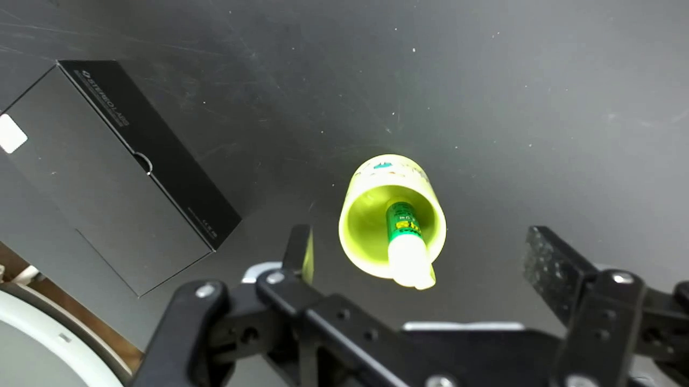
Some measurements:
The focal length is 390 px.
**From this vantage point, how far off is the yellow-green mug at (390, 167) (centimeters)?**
34.4 centimetres

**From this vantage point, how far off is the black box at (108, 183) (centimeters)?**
34.6 centimetres

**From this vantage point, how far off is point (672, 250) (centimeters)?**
40.9 centimetres

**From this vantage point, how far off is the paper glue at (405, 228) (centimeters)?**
33.2 centimetres

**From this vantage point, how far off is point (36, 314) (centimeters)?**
87.9 centimetres

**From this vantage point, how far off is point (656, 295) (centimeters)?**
11.6 centimetres

